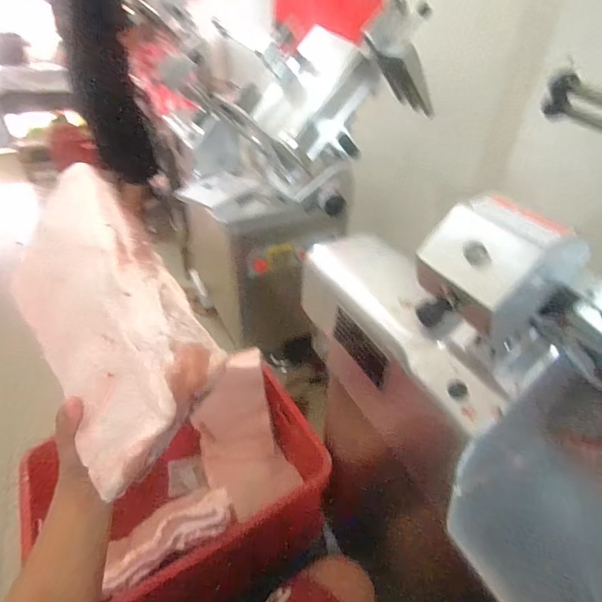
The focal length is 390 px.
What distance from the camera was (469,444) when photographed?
0.416m

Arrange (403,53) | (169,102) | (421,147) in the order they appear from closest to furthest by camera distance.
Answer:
1. (403,53)
2. (421,147)
3. (169,102)

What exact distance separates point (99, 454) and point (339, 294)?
1.151 feet

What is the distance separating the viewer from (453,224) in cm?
31.4

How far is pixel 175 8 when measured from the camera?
226.4cm

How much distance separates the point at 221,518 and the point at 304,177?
86.9 cm

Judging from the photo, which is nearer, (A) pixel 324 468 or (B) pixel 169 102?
(A) pixel 324 468

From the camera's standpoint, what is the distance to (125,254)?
347 mm

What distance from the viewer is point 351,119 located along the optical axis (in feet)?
3.458

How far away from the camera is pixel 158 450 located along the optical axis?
37.8 centimetres

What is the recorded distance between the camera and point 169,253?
8.075 feet

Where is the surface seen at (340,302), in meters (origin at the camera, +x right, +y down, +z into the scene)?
(0.058, 0.002, 0.576)

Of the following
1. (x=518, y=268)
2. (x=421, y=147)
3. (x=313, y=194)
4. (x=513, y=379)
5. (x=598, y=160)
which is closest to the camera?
(x=518, y=268)

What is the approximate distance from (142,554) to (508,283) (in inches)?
26.73

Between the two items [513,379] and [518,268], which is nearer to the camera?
[518,268]

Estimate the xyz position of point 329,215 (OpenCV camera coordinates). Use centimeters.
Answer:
(8.5, -25.9, 116.0)

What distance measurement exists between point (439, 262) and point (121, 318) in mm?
273

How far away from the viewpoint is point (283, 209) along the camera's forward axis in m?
1.103

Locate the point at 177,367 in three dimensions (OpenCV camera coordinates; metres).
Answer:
(-0.097, 0.052, 0.311)

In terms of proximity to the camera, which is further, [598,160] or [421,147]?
[421,147]

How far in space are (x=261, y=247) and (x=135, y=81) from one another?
1686 millimetres

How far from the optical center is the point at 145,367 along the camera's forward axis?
335 mm

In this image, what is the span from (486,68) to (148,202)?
2.144 m
